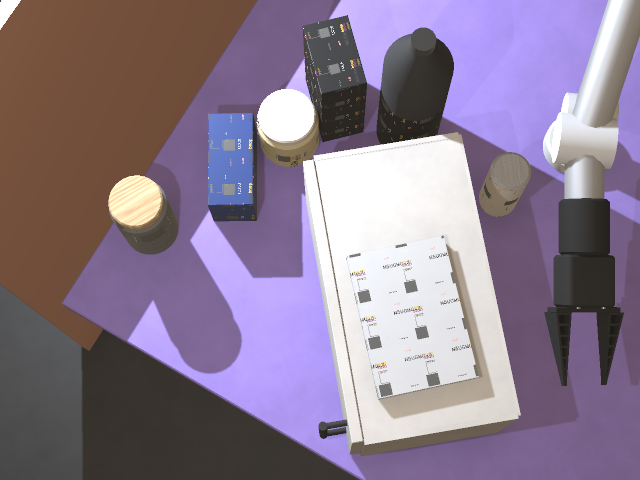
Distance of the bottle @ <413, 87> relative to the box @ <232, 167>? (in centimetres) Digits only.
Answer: 29
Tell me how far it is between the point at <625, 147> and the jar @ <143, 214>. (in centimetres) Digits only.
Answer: 69
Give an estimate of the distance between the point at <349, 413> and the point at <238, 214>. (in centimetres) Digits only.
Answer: 36
